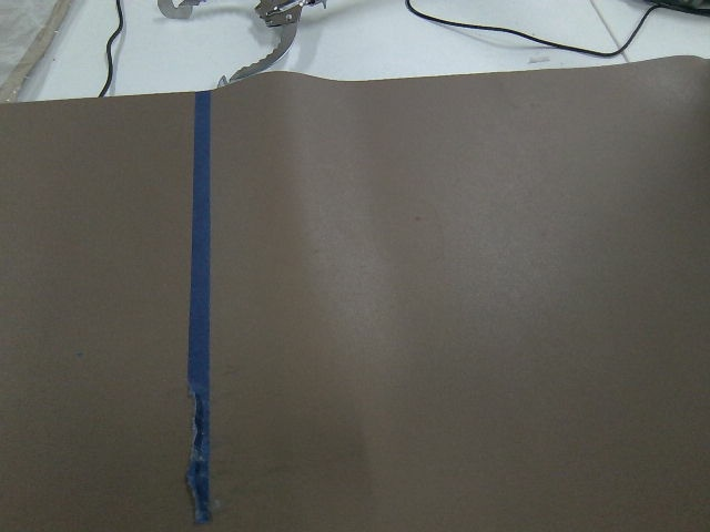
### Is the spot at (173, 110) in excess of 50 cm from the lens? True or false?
false

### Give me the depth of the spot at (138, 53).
50.6 cm

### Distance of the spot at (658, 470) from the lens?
23.0 cm

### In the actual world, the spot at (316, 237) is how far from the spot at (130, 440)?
13.4 cm

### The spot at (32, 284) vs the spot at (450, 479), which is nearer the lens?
the spot at (450, 479)

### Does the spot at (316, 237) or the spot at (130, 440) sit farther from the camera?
the spot at (316, 237)

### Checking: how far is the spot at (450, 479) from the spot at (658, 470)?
9.4 cm

